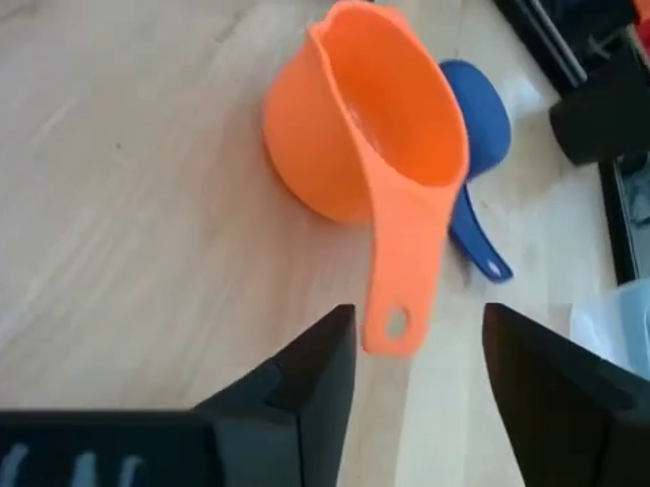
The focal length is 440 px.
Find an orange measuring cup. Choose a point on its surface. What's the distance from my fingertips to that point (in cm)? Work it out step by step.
Where the fingertips would meet: pixel (418, 321), depth ≈ 10.9 cm
Orange measuring cup: pixel (381, 164), depth ≈ 14.1 cm
Forward = object depth - fingertip depth = 14.1 - 10.9 = 3.2 cm
Right of the fingertips ≈ -0.9 cm
Down from the fingertips ≈ -4.5 cm
Distance = √(forward² + right² + down²) = √(3.2² + (-0.9)² + (-4.5)²) = 5.6 cm
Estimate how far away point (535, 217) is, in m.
0.363
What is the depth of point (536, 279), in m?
0.327
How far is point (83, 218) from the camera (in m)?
0.124
